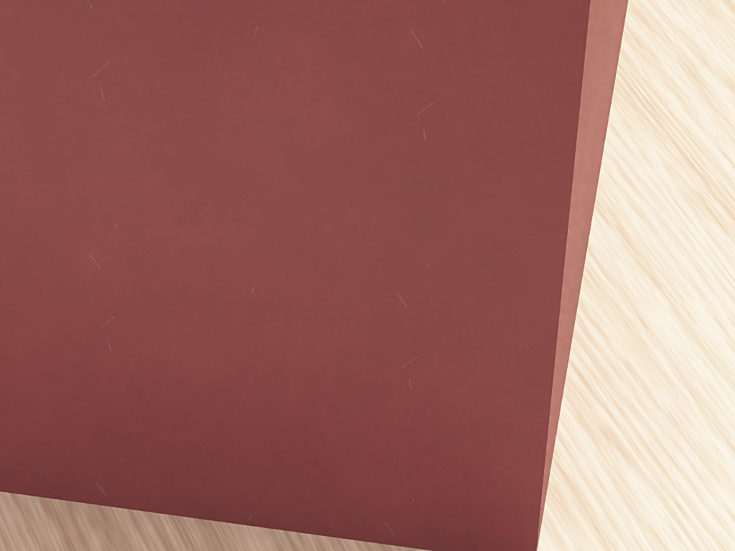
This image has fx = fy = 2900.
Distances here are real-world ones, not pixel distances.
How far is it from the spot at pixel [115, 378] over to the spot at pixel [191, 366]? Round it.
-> 2 cm
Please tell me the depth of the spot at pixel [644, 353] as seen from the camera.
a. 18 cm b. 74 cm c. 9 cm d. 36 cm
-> b. 74 cm
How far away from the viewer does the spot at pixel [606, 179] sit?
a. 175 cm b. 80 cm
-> b. 80 cm
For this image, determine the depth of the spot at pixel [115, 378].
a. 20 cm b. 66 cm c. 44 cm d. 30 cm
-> b. 66 cm
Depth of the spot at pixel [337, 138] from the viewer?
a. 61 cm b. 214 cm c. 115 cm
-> a. 61 cm
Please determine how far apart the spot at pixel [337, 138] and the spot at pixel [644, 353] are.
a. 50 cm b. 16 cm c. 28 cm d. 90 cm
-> b. 16 cm
